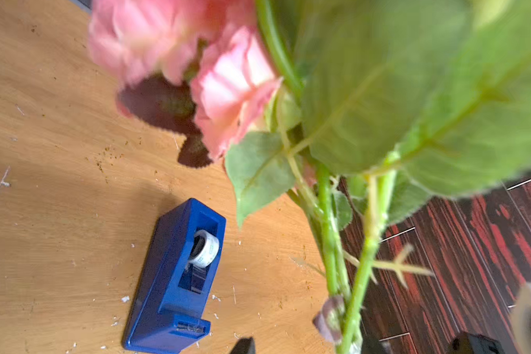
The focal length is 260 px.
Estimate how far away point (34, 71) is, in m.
0.29
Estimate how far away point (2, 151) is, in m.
0.24
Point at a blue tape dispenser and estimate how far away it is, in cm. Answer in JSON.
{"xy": [166, 326], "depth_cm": 24.6}
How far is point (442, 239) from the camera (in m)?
0.66
